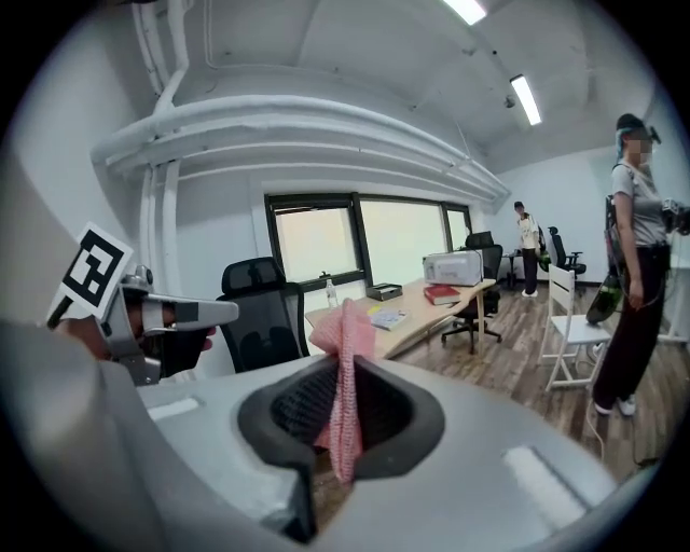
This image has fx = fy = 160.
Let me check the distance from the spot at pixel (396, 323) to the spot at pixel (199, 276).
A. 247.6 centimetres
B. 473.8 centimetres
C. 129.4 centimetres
C.
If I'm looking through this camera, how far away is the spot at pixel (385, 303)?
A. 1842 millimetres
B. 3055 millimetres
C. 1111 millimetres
C.
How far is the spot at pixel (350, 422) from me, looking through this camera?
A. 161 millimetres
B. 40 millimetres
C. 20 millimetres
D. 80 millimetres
D.
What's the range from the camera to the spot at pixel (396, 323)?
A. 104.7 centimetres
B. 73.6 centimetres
B.
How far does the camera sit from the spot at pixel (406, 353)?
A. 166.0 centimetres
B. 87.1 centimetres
A.
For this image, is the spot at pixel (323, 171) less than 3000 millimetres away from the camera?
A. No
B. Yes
B.
